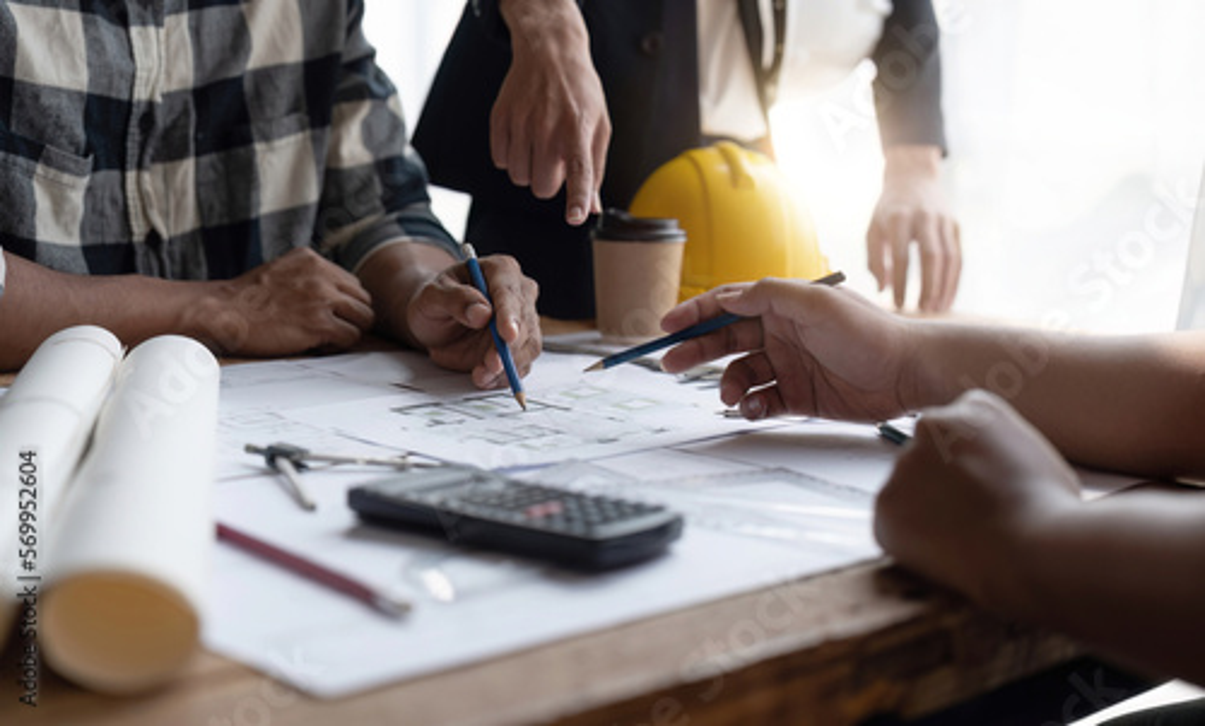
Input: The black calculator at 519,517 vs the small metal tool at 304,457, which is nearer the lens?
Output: The black calculator.
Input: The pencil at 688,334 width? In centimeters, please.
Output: ~0.7 cm.
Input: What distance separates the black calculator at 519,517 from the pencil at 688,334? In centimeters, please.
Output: ~38.0 cm.
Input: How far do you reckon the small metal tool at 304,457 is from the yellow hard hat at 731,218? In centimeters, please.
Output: ~69.9 cm.
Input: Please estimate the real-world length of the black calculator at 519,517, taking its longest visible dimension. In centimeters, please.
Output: ~14.8 cm.
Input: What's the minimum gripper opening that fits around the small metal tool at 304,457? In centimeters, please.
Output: ~3.0 cm.
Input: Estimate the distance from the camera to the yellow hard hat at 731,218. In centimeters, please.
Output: ~154.5 cm.
